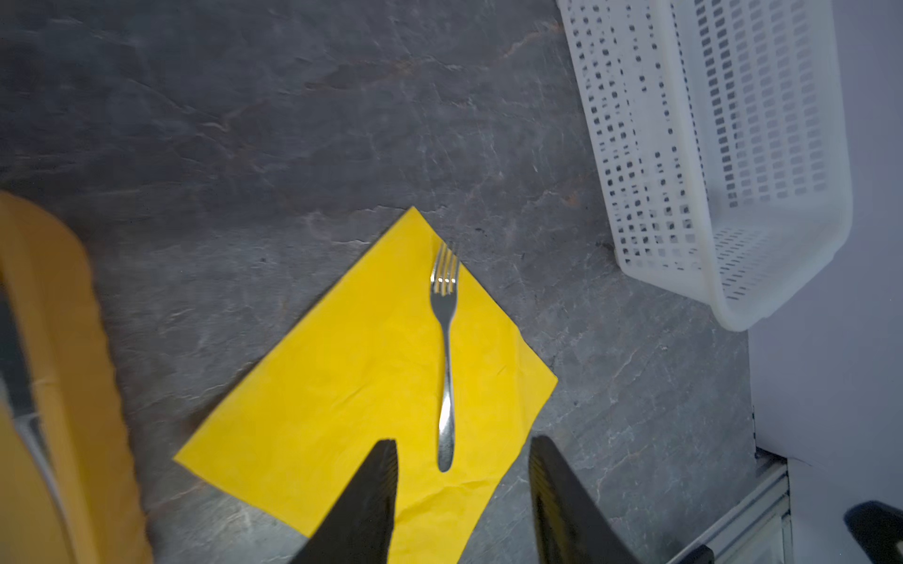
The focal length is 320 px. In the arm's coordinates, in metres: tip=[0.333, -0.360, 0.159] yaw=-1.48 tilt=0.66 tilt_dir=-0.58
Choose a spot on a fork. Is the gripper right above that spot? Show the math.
Fork: pixel (447, 351)
Where the gripper would land: (365, 361)
Offset right in the image ≈ 0.060 m
Offset up in the image ≈ 0.003 m
Image right, in the arm's axes = (cos(yaw), sin(yaw)) = (cos(-1.48), sin(-1.48)) = (0.091, -0.996)
Image up, in the arm's axes = (-sin(yaw), cos(yaw)) = (0.996, 0.091)
Move = offset right · image right + offset up · image up = 0.060 · (0.091, -0.996) + 0.003 · (0.996, 0.091) = (0.008, -0.059) m
Target = tip + move = (0.333, -0.360) + (0.008, -0.059) = (0.341, -0.419) m
Distance to move = √(0.008² + (-0.059)²) = 0.060 m
Lined up (within 0.02 m)? 0.060 ≥ 0.02, so no
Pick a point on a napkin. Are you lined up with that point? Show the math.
Napkin: pixel (342, 380)
Where the gripper would land: (365, 361)
Offset right in the image ≈ -0.015 m
Offset up in the image ≈ -0.011 m
Image right, in the arm's axes = (cos(yaw), sin(yaw)) = (cos(-1.48), sin(-1.48)) = (0.091, -0.996)
Image up, in the arm's axes = (-sin(yaw), cos(yaw)) = (0.996, 0.091)
Move = offset right · image right + offset up · image up = -0.015 · (0.091, -0.996) + (-0.011) · (0.996, 0.091) = (-0.012, 0.014) m
Target = tip + move = (0.333, -0.360) + (-0.012, 0.014) = (0.321, -0.346) m
Distance to move = √((-0.012)² + 0.014²) = 0.018 m
Lined up (within 0.02 m)? 0.018 < 0.02, so yes
